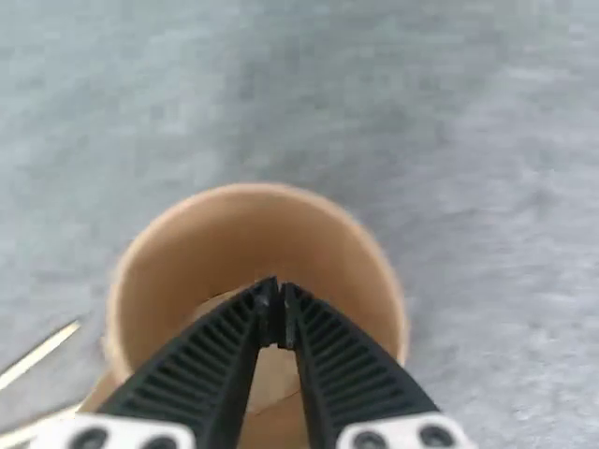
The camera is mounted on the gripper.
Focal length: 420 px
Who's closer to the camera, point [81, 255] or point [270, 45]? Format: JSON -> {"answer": "point [270, 45]"}
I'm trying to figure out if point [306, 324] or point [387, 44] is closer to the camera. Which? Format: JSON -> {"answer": "point [306, 324]"}
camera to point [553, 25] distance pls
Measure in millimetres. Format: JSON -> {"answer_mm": 166}
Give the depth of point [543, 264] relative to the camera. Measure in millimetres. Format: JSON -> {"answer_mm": 190}
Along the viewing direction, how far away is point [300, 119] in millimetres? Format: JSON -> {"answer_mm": 179}
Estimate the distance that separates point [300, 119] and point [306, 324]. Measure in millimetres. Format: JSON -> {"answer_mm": 99}
